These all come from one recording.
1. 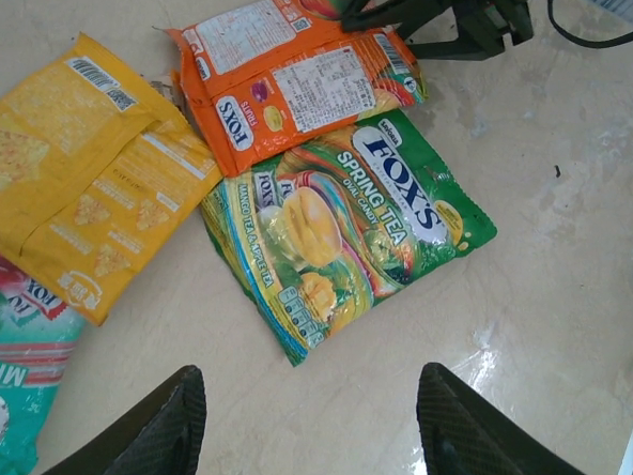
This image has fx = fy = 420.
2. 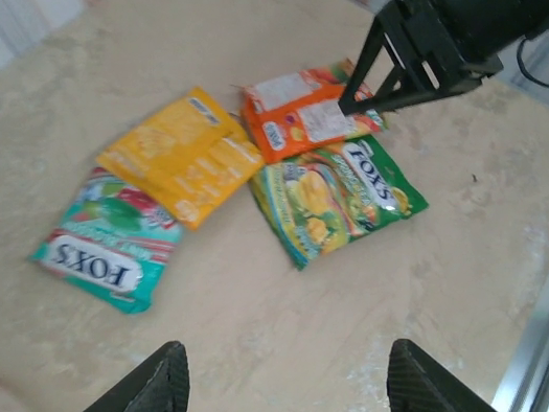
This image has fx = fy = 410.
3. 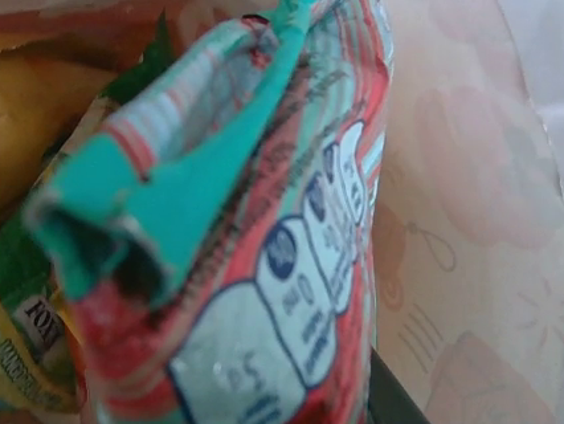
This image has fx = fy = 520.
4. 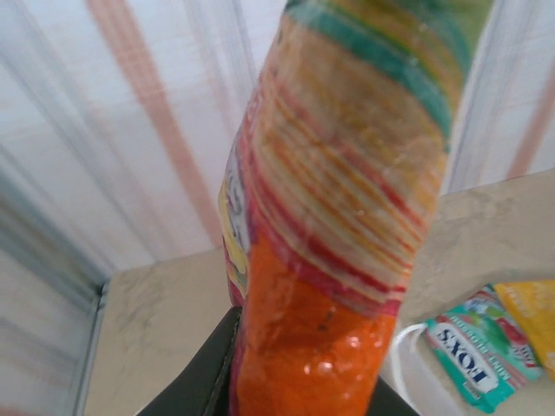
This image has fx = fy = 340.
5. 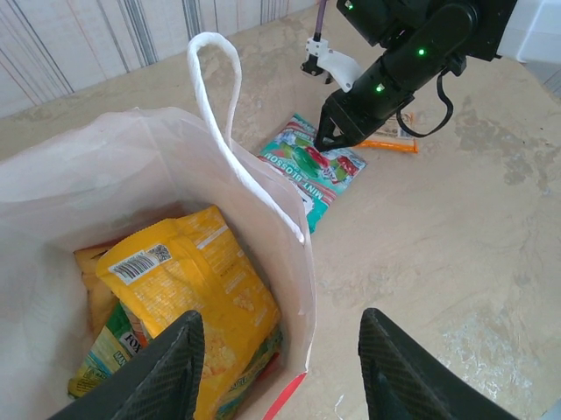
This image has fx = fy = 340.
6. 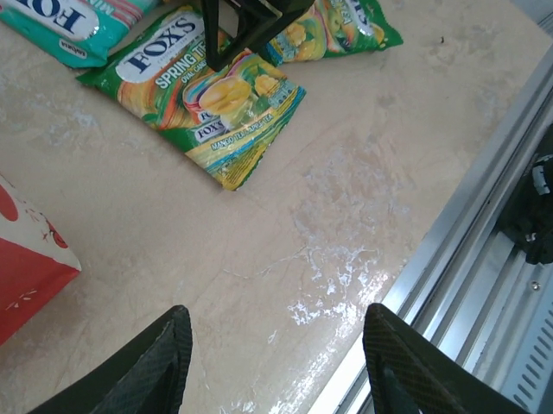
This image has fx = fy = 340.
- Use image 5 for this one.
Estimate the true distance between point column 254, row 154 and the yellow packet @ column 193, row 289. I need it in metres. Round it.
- Approx. 0.29 m.
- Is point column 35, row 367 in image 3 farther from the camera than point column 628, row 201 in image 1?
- No.
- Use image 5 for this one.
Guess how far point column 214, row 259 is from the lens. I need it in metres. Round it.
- Approx. 0.28 m.
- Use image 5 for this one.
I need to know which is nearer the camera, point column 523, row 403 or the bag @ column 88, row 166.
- The bag @ column 88, row 166.
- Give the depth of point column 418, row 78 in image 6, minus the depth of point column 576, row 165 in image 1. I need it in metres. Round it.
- 0.07 m.
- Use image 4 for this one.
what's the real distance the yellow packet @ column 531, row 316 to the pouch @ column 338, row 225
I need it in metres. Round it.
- Approx. 0.55 m.
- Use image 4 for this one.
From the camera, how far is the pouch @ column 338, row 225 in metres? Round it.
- Approx. 0.07 m.
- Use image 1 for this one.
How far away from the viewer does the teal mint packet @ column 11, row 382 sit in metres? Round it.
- Approx. 0.22 m.
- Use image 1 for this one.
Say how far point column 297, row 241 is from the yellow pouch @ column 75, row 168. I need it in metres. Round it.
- Approx. 0.14 m.
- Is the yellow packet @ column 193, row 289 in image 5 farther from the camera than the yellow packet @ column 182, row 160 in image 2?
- No.
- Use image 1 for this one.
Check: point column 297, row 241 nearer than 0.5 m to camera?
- Yes.
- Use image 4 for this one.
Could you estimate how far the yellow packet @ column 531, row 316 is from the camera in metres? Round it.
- Approx. 0.46 m.
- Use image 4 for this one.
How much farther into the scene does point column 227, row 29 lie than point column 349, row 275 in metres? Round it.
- Approx. 0.35 m.
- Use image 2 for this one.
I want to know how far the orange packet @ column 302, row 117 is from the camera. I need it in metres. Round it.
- Approx. 0.49 m.
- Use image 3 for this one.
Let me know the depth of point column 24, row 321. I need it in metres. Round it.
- Approx. 0.17 m.
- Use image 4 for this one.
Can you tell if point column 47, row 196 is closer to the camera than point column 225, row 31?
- No.
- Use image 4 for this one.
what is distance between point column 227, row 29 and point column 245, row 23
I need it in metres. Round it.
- Approx. 0.02 m.
